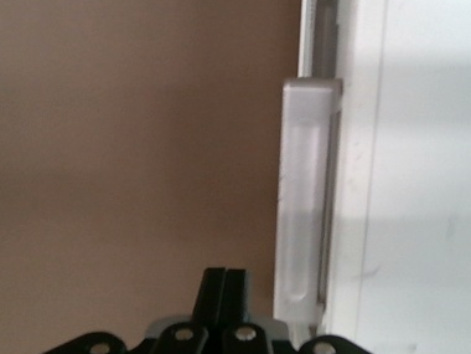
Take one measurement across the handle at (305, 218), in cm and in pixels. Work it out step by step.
Actual size ≈ 13.2 cm
Endpoints: (299, 324), (313, 78)
Apparent size = √((313 − 299)² + (324 − 78)²) = 246 px
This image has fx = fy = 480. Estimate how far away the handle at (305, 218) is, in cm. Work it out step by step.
Distance from the camera = focal length × actual size ÷ apparent size = 480 × 13.2 ÷ 246 = 25.8 cm
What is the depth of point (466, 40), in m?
0.21
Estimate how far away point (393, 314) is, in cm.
23.8
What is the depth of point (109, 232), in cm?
44.0
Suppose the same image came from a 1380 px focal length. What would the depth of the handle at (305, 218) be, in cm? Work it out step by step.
Distance from the camera = focal length × actual size ÷ apparent size = 1380 × 13.2 ÷ 246 = 74.0 cm
